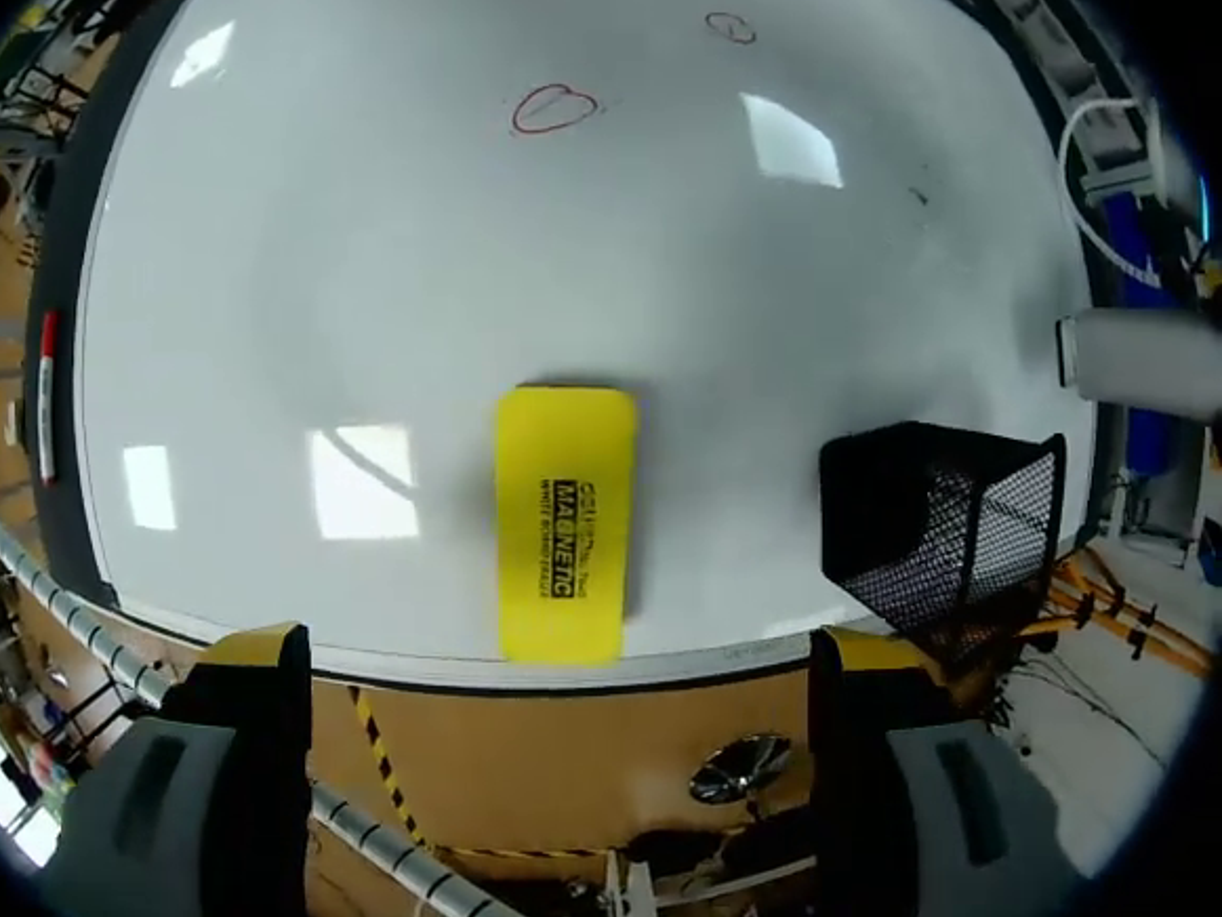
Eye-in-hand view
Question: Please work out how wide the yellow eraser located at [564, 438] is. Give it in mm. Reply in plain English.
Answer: The yellow eraser located at [564, 438] is approximately 47 millimetres in width.

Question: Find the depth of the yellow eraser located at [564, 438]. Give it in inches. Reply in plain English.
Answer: The range from the camera to the yellow eraser located at [564, 438] is 6.0 inches.

